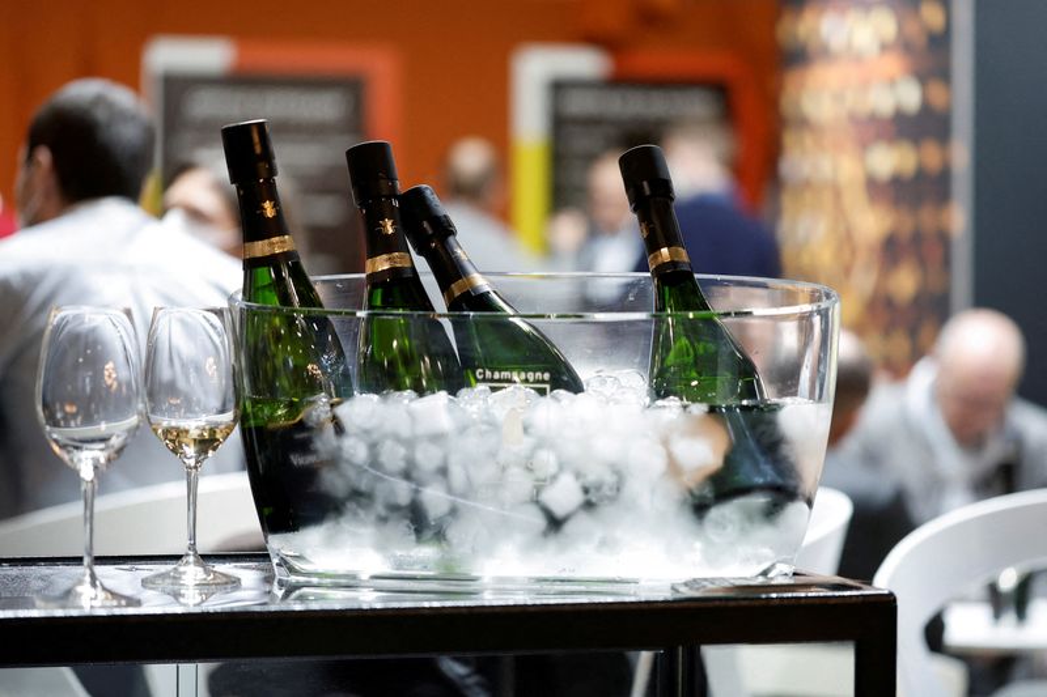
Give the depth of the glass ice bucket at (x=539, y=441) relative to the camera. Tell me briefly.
About 1.57 m.
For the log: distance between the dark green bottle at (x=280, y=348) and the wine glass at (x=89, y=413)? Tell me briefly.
That's roughly 0.16 m.
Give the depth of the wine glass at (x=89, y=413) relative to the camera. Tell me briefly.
About 1.66 m from the camera.
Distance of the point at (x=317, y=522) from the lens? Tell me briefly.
1.62 m or so.
